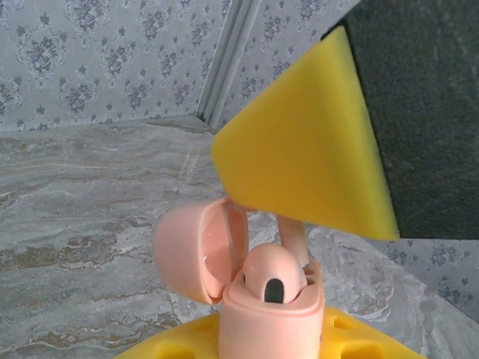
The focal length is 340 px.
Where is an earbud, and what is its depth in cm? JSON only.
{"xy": [274, 278], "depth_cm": 6.1}
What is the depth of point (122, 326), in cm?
31.0
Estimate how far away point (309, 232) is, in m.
0.560
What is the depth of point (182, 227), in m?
0.061
